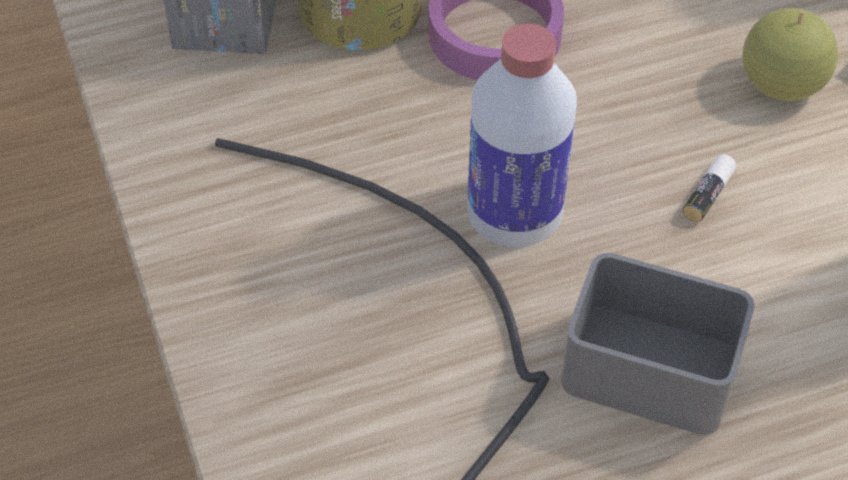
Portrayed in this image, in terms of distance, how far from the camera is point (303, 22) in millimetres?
1029

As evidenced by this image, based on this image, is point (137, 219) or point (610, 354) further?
point (137, 219)

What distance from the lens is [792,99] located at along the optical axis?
3.213ft

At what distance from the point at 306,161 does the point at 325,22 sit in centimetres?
10.9

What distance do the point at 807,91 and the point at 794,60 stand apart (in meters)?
0.03

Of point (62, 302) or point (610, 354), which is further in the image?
point (62, 302)

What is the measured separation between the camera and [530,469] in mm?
824

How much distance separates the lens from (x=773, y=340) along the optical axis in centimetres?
87.8

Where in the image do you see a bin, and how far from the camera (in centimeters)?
[658, 333], 87.7 centimeters

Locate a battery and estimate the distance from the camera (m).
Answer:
[709,188], 0.931 m

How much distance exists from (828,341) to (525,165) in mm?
209

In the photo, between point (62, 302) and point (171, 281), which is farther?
point (62, 302)

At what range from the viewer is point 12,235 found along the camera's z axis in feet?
5.69

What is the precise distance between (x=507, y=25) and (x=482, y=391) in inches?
11.93

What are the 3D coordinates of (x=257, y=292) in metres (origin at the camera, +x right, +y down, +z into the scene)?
(-0.101, 0.032, 0.897)

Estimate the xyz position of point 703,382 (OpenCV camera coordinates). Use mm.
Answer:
(150, 77, 799)

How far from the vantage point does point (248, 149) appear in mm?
961

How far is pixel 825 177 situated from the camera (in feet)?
3.14

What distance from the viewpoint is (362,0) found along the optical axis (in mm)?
981
